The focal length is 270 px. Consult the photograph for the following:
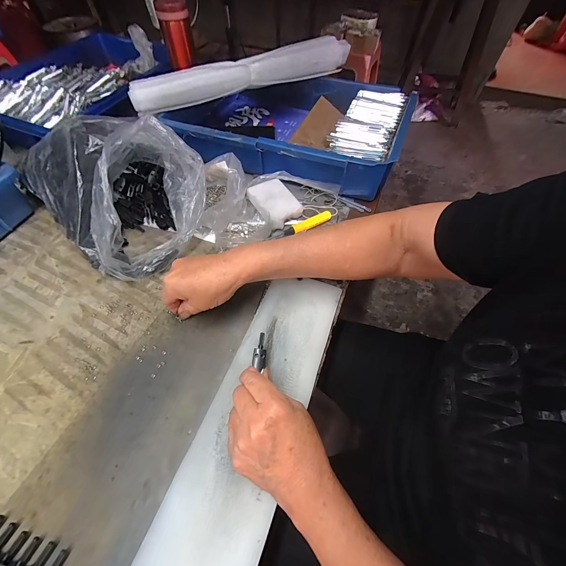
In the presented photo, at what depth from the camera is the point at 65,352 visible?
1.050 ft

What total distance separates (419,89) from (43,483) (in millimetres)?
2124

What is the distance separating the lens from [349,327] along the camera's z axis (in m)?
0.47

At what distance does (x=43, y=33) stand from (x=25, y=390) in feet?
7.08

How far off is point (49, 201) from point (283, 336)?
1.281 feet

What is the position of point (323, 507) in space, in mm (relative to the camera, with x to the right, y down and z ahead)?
(30, 170, 205)

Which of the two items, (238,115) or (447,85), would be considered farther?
(447,85)

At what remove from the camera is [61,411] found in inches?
11.17

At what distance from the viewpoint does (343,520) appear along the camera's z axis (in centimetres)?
20.2

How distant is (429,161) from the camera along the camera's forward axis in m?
1.50

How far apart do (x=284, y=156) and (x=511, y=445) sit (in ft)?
1.40

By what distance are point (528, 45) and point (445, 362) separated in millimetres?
2685

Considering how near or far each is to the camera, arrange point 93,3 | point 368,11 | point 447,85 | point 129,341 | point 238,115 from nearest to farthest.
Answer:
point 129,341 → point 238,115 → point 368,11 → point 447,85 → point 93,3

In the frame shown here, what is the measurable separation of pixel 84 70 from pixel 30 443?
68.8cm

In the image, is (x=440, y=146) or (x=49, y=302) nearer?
(x=49, y=302)

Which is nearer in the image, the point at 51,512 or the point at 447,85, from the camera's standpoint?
the point at 51,512

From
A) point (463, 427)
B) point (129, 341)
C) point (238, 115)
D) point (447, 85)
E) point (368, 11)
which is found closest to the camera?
point (463, 427)

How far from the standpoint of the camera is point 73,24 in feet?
4.97

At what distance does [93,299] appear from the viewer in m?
0.36

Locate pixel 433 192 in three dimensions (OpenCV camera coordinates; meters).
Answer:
(0.771, -0.462, 1.383)

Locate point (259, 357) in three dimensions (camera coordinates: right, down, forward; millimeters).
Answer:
(-24, 76, 278)

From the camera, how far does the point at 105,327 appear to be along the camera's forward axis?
33.7cm

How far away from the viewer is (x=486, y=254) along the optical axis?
234mm
